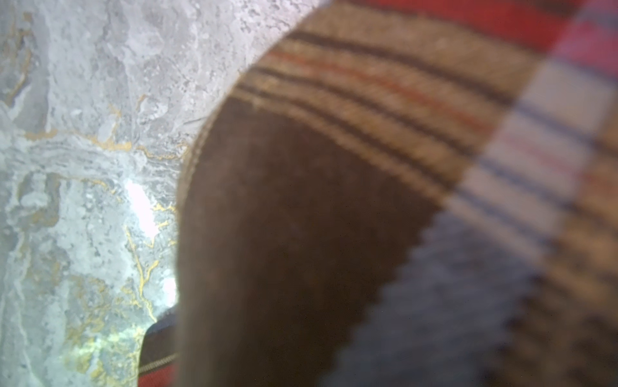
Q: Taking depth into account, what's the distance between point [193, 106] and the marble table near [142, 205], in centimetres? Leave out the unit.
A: 5.5
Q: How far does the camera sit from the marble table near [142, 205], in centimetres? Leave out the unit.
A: 11.2
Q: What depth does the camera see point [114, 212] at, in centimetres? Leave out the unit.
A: 11.0
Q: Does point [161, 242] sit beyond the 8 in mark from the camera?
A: No.
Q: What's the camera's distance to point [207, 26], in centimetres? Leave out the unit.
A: 10.9
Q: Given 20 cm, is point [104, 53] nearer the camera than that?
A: Yes.
